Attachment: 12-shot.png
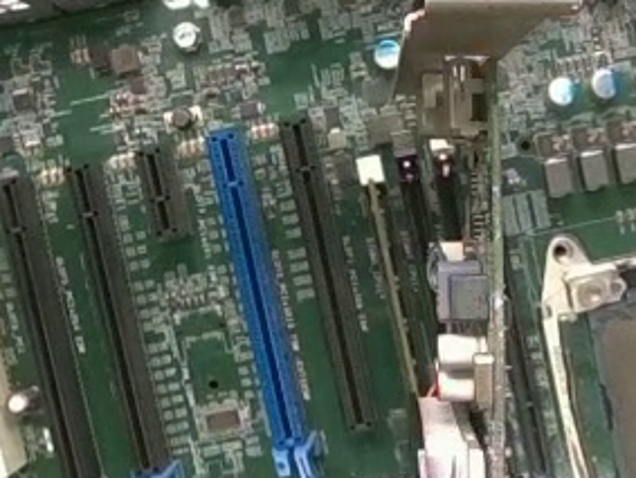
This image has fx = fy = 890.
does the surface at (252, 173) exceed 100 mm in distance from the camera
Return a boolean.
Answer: True
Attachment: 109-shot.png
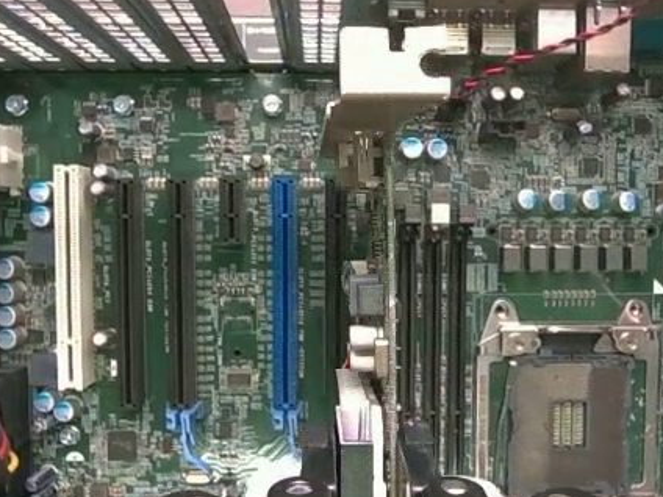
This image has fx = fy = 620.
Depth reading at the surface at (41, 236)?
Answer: 242 mm.
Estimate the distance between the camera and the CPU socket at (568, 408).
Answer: 251 mm.
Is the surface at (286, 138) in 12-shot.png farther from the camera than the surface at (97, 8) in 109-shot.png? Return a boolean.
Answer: True
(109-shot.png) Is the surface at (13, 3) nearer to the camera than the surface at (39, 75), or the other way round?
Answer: The surface at (13, 3).
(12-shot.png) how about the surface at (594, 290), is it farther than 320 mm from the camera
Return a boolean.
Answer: False
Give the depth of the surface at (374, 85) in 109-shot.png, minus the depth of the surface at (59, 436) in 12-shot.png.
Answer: -148 mm.
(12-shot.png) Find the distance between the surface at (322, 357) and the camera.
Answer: 258 mm.
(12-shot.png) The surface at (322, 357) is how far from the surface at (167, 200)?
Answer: 62 mm.
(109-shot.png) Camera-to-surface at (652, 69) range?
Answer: 248 mm.
